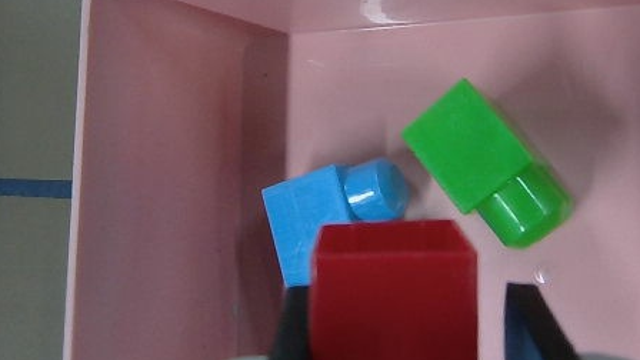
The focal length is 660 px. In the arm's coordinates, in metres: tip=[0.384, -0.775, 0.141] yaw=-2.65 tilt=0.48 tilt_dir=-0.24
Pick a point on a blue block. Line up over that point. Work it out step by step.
Blue block: pixel (335, 193)
Spot straight below the gripper: (410, 322)
Offset right in the picture ≈ -0.064 m
Offset up in the picture ≈ 0.035 m
Picture right, in the arm's axes = (cos(yaw), sin(yaw)) = (cos(-2.65), sin(-2.65)) = (-0.882, -0.472)
Picture up, in the arm's axes = (-sin(yaw), cos(yaw)) = (0.472, -0.882)
Move = offset right × picture right + offset up × picture up = -0.064 × (-0.882, -0.472) + 0.035 × (0.472, -0.882) = (0.073, -0.001) m
New position = tip + move = (0.384, -0.775) + (0.073, -0.001) = (0.457, -0.776) m
Distance to move = √(0.073² + (-0.001)²) = 0.073 m
Lined up to begin with (within 0.02 m)? 0.073 ≥ 0.02, so no
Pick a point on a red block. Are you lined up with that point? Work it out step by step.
Red block: pixel (392, 325)
Spot straight below the gripper: (410, 322)
Offset right in the picture ≈ 0.008 m (measured in the arm's xy plane; from this camera angle, the point appears left of the landing spot)
Offset up in the picture ≈ 0.005 m
Picture right, in the arm's axes = (cos(yaw), sin(yaw)) = (cos(-2.65), sin(-2.65)) = (-0.882, -0.472)
Picture up, in the arm's axes = (-sin(yaw), cos(yaw)) = (0.472, -0.882)
Move = offset right × picture right + offset up × picture up = 0.008 × (-0.882, -0.472) + 0.005 × (0.472, -0.882) = (-0.005, -0.008) m
New position = tip + move = (0.384, -0.775) + (-0.005, -0.008) = (0.379, -0.783) m
Distance to move = √((-0.005)² + (-0.008)²) = 0.009 m
Lined up (within 0.02 m)? 0.009 < 0.02, so yes
